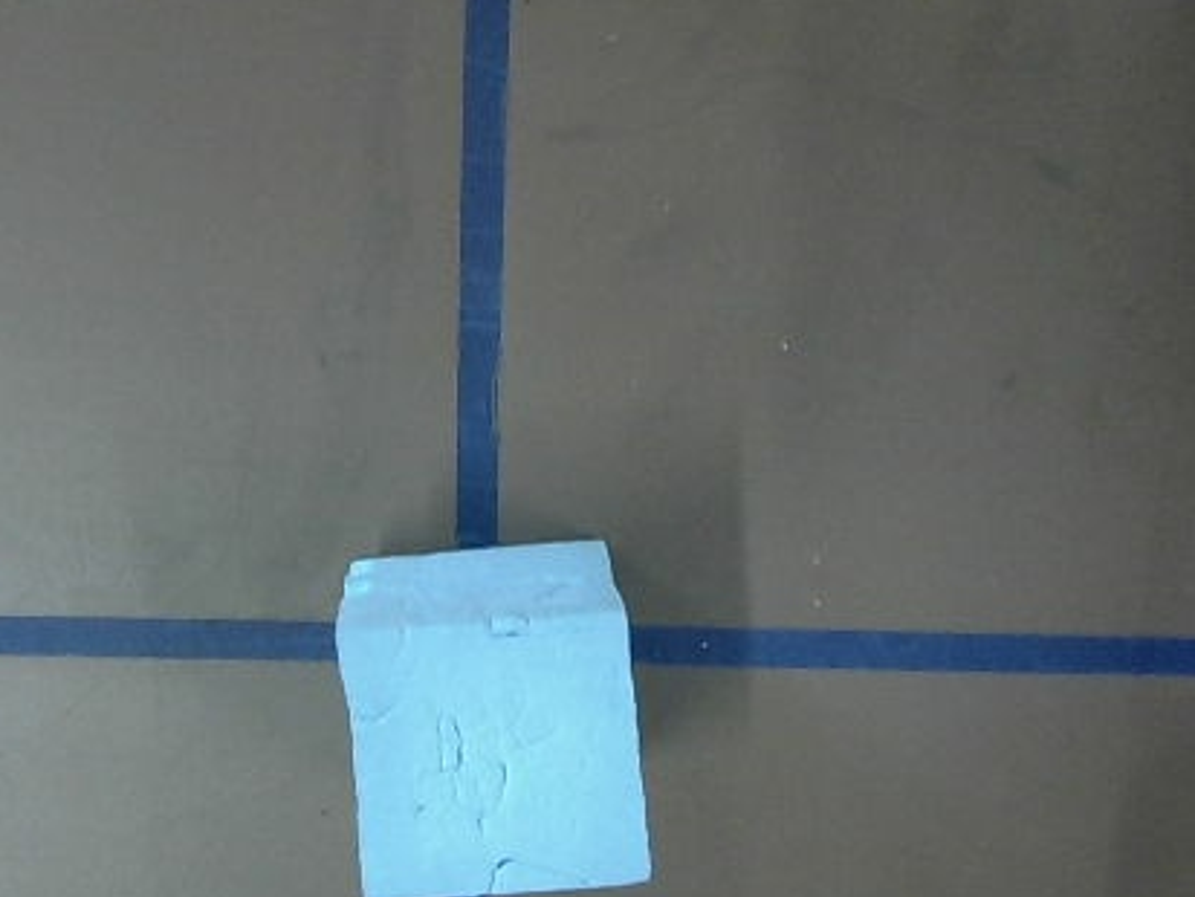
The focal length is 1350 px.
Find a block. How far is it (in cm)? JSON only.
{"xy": [487, 661], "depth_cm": 26.4}
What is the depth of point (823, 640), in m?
0.325
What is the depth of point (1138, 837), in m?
0.337
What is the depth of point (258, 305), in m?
0.306
